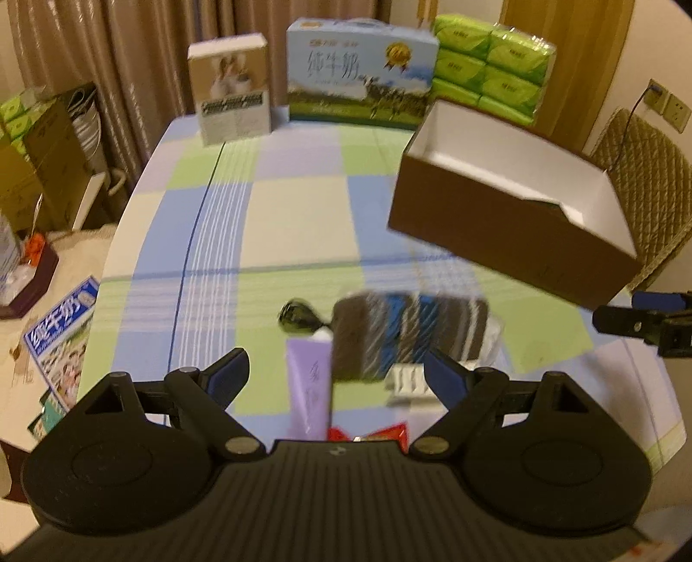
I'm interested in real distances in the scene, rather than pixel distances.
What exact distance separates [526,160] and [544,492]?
582 millimetres

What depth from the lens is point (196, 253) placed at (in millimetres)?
386

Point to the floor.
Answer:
[81, 257]

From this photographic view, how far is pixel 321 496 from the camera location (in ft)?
0.15

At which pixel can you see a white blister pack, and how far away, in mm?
[407, 382], 254 mm

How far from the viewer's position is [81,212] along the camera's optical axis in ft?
2.94

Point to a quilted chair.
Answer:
(644, 186)

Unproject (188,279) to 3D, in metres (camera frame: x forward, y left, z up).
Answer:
(0.361, 0.180, -0.004)

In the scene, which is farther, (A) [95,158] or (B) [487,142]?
(A) [95,158]

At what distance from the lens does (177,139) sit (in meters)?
0.55

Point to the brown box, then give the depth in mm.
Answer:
[510,216], 323 mm

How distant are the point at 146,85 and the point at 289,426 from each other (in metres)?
1.57

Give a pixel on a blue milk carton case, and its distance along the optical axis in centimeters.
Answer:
[361, 77], 51.4 centimeters

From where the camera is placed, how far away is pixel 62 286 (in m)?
0.64

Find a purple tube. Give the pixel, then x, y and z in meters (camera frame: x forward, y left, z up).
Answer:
[309, 389], at (0.259, 0.024, -0.095)

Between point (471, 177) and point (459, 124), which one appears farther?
point (459, 124)

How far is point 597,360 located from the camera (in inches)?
12.24

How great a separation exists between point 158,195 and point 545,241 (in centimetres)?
55.2

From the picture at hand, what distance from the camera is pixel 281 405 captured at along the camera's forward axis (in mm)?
281

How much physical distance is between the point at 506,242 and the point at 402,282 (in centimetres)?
13.9

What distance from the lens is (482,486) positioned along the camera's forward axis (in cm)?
4.5

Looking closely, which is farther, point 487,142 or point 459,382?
point 487,142

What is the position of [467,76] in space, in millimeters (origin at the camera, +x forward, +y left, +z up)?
(574, -287, 442)
